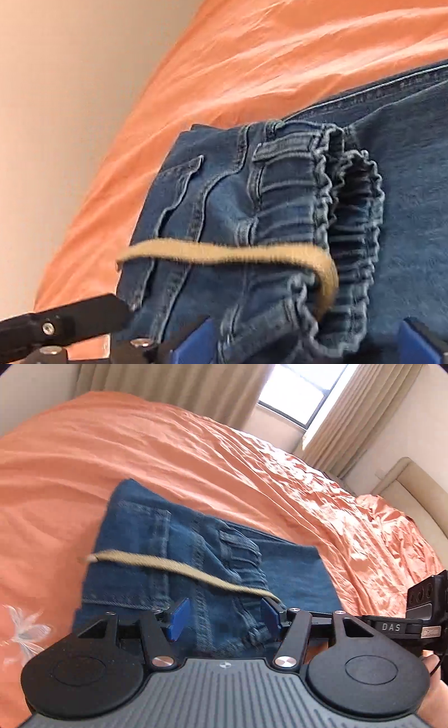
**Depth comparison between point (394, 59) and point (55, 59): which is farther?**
The more distant is point (55, 59).

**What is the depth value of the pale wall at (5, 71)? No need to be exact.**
It's roughly 122 cm from the lens.

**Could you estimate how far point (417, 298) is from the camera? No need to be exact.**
It's about 18 cm away.

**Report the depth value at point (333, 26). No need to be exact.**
It's about 43 cm away.

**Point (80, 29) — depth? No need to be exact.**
Estimated at 140 cm.

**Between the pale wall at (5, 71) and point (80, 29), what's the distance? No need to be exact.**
My estimate is 32 cm.

